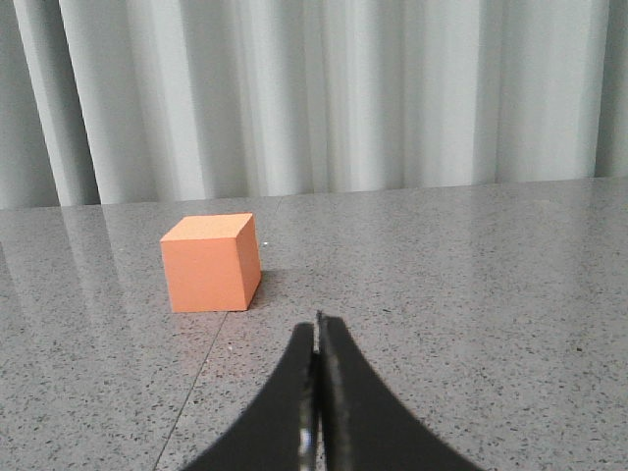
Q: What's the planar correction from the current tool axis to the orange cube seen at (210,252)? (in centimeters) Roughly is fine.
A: Go 8 centimeters left and 8 centimeters down.
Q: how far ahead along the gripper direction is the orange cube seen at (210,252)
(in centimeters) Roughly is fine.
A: Roughly 24 centimeters ahead of the tips.
